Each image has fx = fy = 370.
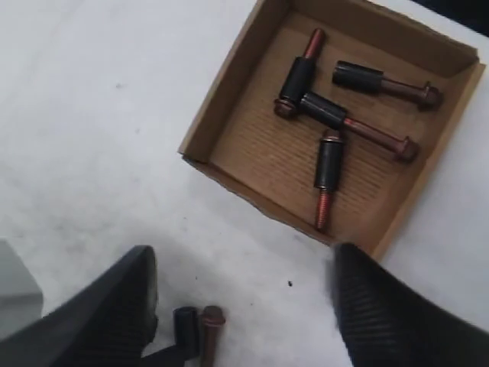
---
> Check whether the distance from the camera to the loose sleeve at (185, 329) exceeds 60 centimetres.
No
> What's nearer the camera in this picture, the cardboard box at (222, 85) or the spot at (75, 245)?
The cardboard box at (222, 85)
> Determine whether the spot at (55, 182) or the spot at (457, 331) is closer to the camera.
The spot at (457, 331)
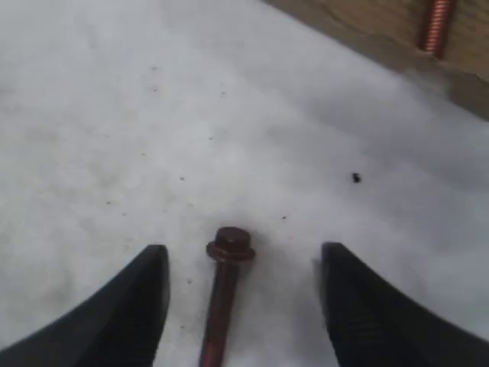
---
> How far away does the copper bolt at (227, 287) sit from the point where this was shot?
15.7 centimetres
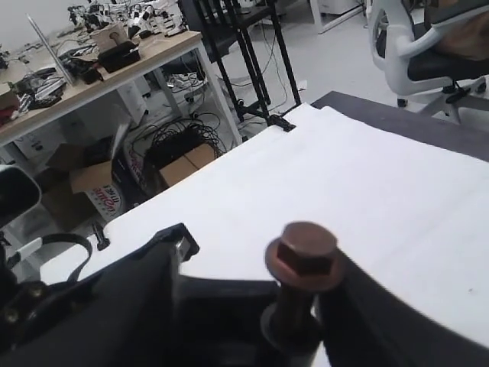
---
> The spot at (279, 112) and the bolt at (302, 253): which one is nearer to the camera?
The bolt at (302, 253)
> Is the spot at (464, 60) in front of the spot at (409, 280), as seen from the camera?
No
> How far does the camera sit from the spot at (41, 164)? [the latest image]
229.6 centimetres
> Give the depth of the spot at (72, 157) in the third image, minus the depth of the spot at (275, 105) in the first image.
170.6 centimetres
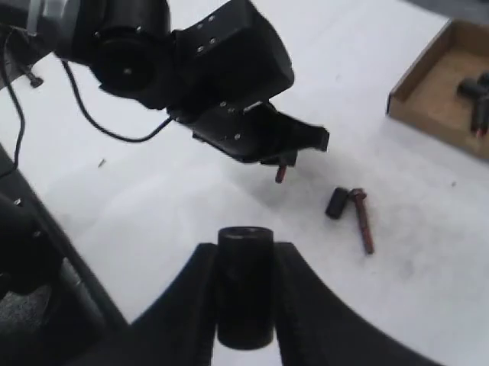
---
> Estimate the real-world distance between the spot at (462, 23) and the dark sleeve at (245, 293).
54.5 centimetres
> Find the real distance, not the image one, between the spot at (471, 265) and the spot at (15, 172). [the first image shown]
37.9 centimetres
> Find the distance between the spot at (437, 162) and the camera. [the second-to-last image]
53.5 centimetres
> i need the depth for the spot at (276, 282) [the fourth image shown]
10.5 centimetres
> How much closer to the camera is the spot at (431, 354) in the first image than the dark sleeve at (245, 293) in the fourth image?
4.3 centimetres
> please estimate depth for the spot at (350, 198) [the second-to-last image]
53.3 centimetres
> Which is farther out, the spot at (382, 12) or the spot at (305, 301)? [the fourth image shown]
The spot at (382, 12)
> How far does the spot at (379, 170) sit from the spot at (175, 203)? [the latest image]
26.5 centimetres
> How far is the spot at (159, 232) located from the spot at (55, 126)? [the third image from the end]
6.5 centimetres
